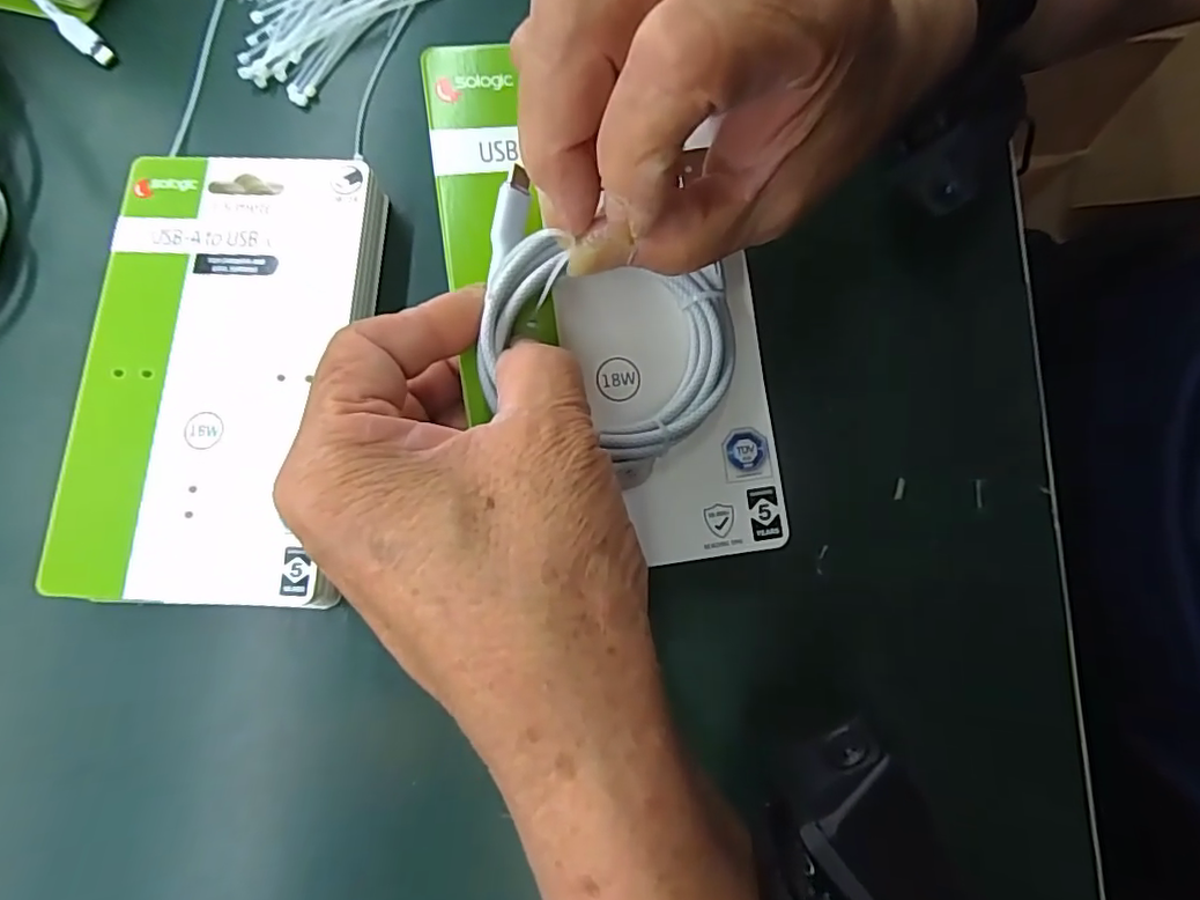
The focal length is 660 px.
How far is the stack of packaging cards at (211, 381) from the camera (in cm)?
26.3
